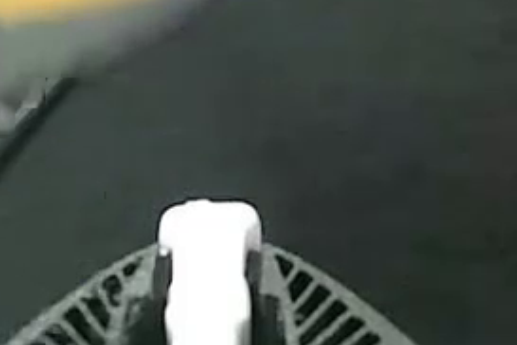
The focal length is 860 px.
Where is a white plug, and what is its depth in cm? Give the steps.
Position in the image: (211, 298)
Endpoints: (163, 325), (250, 325)
Span in the image = 250 − 163 = 87 px
Real span ≈ 1.2 cm
Distance from the camera = focal length × real span / span in the image = 860 × 1.2 / 87 = 11.9 cm
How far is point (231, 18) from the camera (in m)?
0.280
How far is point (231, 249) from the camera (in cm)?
12.5
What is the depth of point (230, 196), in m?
0.243
